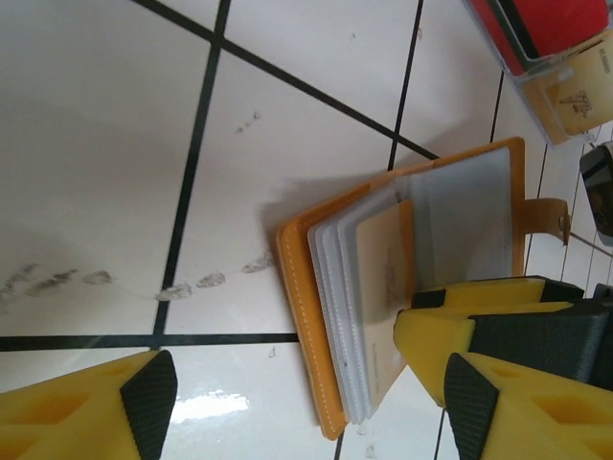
For my depth test, please say which of the surface at (78, 302) and the surface at (563, 289) is the farther object.
A. the surface at (563, 289)
B. the surface at (78, 302)
Answer: A. the surface at (563, 289)
need distance the surface at (96, 403) to the surface at (429, 54)
A. 9.9 centimeters
B. 20.9 centimeters
Answer: B. 20.9 centimeters
How far does the camera sit from the surface at (525, 90)?
A. 12.3 centimeters
B. 59.0 centimeters
C. 27.0 centimeters
Answer: C. 27.0 centimeters
What's the depth to the surface at (96, 403)?
A. 22.5 centimeters
B. 12.2 centimeters
C. 6.5 centimeters
Answer: C. 6.5 centimeters
